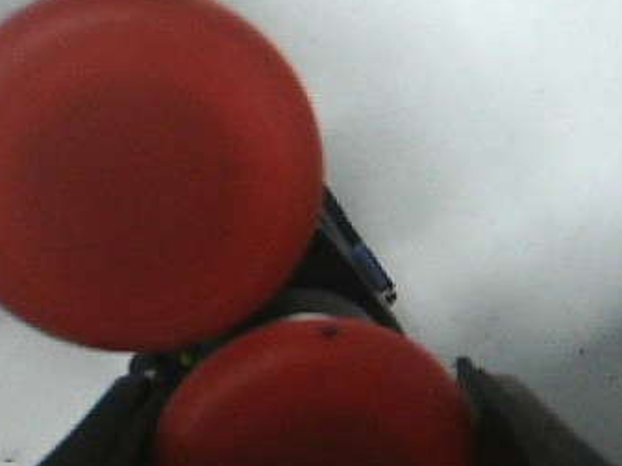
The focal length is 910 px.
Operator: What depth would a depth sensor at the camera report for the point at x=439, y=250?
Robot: 17.9 centimetres
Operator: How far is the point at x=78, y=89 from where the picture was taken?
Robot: 8.5 centimetres
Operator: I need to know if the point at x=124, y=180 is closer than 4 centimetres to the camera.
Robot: no
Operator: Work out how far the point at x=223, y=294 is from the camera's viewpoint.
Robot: 9.3 centimetres
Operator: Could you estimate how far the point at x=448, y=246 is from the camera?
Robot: 17.9 centimetres
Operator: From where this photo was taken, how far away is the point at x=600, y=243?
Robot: 18.3 centimetres
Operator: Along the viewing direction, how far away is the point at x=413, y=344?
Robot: 10.9 centimetres
